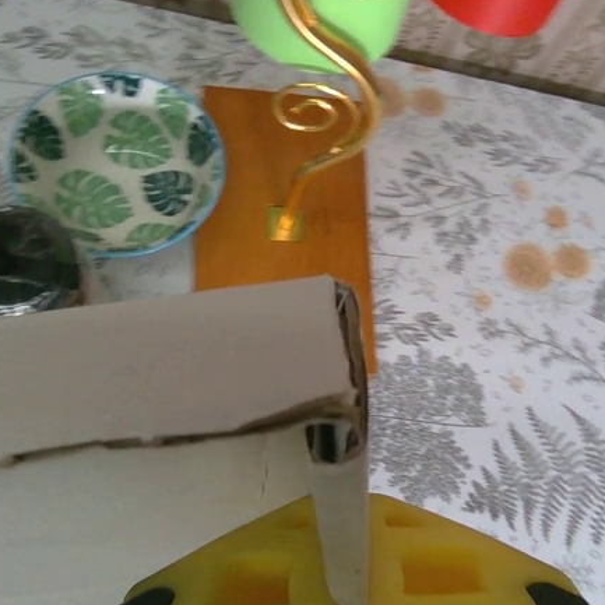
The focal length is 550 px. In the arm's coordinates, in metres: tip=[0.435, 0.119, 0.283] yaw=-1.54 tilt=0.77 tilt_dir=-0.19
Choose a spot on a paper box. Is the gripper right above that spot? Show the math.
Paper box: pixel (102, 368)
Going straight down, the gripper lands at: (257, 503)
Offset right in the picture ≈ -0.036 m
Offset up in the picture ≈ 0.020 m
Picture right, in the arm's axes = (cos(yaw), sin(yaw)) = (cos(-1.54), sin(-1.54)) = (0.031, -1.000)
Picture up, in the arm's axes = (-sin(yaw), cos(yaw)) = (1.000, 0.031)
Move = offset right × picture right + offset up × picture up = -0.036 × (0.031, -1.000) + 0.020 × (1.000, 0.031) = (0.019, 0.037) m
Target = tip + move = (0.435, 0.119) + (0.019, 0.037) = (0.454, 0.156) m
Distance to move = √(0.019² + 0.037²) = 0.042 m
Lined up (within 0.02 m)? 0.042 ≥ 0.02, so no
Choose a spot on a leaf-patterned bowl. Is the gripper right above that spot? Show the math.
Leaf-patterned bowl: pixel (116, 157)
Going straight down, the gripper lands at: (257, 503)
Offset right in the picture ≈ -0.102 m
Offset up in the picture ≈ 0.224 m
Picture right, in the arm's axes = (cos(yaw), sin(yaw)) = (cos(-1.54), sin(-1.54)) = (0.031, -1.000)
Picture up, in the arm's axes = (-sin(yaw), cos(yaw)) = (1.000, 0.031)
Move = offset right × picture right + offset up × picture up = -0.102 × (0.031, -1.000) + 0.224 × (1.000, 0.031) = (0.221, 0.109) m
Target = tip + move = (0.435, 0.119) + (0.221, 0.109) = (0.656, 0.228) m
Distance to move = √(0.221² + 0.109²) = 0.246 m
Lined up (within 0.02 m)? 0.246 ≥ 0.02, so no
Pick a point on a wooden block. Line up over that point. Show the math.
Wooden block: pixel (309, 246)
Going straight down, the gripper lands at: (257, 503)
Offset right in the picture ≈ 0.029 m
Offset up in the picture ≈ 0.167 m
Picture right, in the arm's axes = (cos(yaw), sin(yaw)) = (cos(-1.54), sin(-1.54)) = (0.031, -1.000)
Picture up, in the arm's axes = (-sin(yaw), cos(yaw)) = (1.000, 0.031)
Move = offset right × picture right + offset up × picture up = 0.029 × (0.031, -1.000) + 0.167 × (1.000, 0.031) = (0.168, -0.024) m
Target = tip + move = (0.435, 0.119) + (0.168, -0.024) = (0.603, 0.095) m
Distance to move = √(0.168² + (-0.024)²) = 0.170 m
Lined up to begin with (within 0.02 m)? 0.170 ≥ 0.02, so no
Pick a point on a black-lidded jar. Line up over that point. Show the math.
Black-lidded jar: pixel (2, 266)
Going straight down, the gripper lands at: (257, 503)
Offset right in the picture ≈ -0.121 m
Offset up in the picture ≈ 0.103 m
Picture right, in the arm's axes = (cos(yaw), sin(yaw)) = (cos(-1.54), sin(-1.54)) = (0.031, -1.000)
Picture up, in the arm's axes = (-sin(yaw), cos(yaw)) = (1.000, 0.031)
Move = offset right × picture right + offset up × picture up = -0.121 × (0.031, -1.000) + 0.103 × (1.000, 0.031) = (0.099, 0.124) m
Target = tip + move = (0.435, 0.119) + (0.099, 0.124) = (0.534, 0.243) m
Distance to move = √(0.099² + 0.124²) = 0.159 m
Lined up to begin with (within 0.02 m)? 0.159 ≥ 0.02, so no
